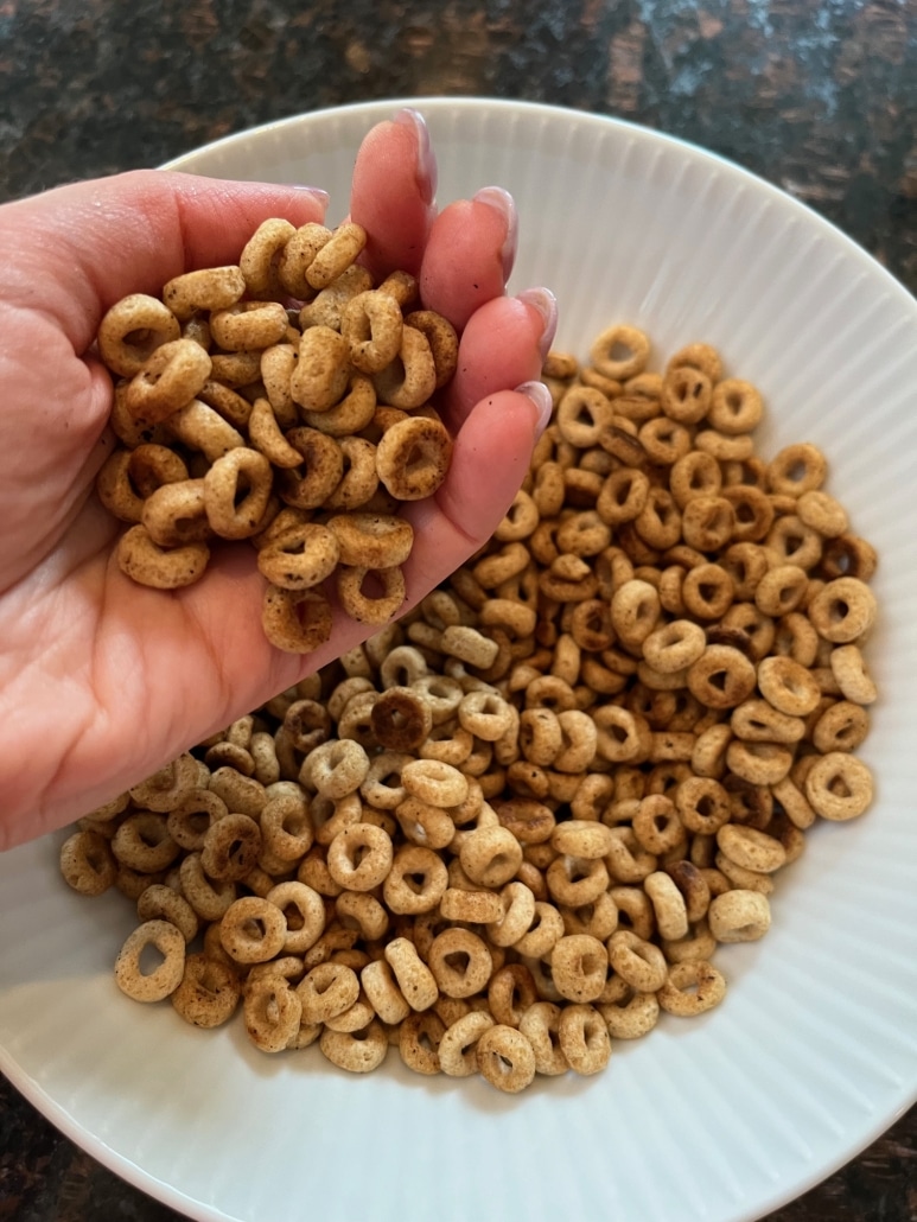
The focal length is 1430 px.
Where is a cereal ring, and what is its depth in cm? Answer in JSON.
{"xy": [167, 380], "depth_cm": 19.2}
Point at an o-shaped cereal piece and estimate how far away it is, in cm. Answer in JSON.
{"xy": [159, 560], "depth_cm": 19.7}
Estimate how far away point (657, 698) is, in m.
0.25
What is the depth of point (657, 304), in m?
0.27
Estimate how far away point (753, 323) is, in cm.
26.3
